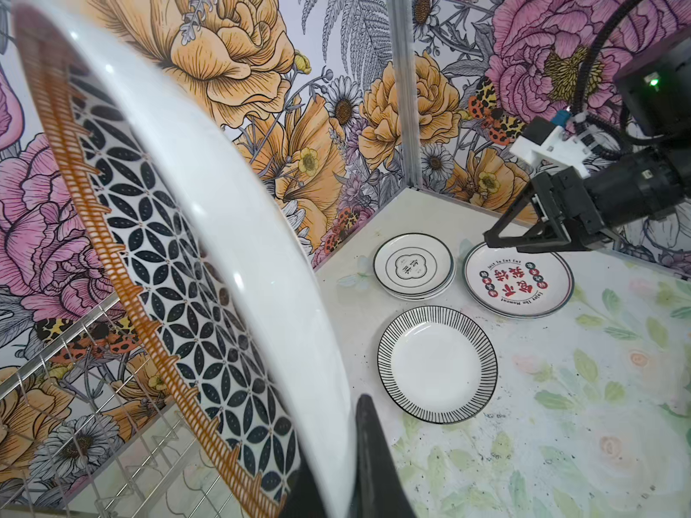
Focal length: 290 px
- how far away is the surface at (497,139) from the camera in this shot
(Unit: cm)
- 70.3 cm
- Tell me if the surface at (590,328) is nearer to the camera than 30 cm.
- no
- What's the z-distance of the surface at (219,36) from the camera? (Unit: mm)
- 469 mm
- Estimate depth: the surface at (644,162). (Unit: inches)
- 10.3 in
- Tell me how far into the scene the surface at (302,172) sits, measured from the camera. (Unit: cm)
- 67.4 cm
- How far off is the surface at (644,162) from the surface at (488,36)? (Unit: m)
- 0.474 m
